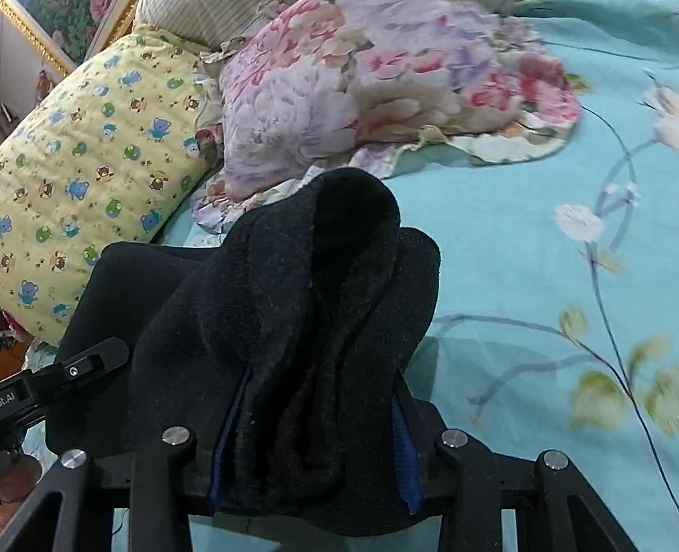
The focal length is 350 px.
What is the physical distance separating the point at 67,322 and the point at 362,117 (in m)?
0.470

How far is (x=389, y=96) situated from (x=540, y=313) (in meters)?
0.226

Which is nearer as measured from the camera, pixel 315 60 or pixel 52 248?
pixel 315 60

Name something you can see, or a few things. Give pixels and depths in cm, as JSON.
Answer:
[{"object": "pants", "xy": [317, 314], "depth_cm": 10.3}]

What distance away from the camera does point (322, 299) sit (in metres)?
0.109

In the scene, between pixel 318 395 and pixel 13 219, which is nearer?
pixel 318 395

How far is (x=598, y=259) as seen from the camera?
0.168 meters

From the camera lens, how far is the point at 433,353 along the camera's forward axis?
197 mm

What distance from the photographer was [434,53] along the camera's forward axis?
10.24 inches

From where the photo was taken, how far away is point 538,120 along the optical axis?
24.3 cm

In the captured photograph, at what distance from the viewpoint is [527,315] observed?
0.581 feet

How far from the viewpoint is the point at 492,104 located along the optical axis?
10.15 inches

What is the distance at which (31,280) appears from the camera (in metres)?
0.350

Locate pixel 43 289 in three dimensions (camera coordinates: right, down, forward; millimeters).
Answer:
(-402, 18, 359)

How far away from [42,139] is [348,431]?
60.8 centimetres

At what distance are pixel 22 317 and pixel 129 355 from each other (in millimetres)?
350

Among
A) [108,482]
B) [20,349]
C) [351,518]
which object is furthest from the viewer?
[20,349]

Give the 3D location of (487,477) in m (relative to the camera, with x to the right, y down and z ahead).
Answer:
(0.033, 0.043, 0.063)
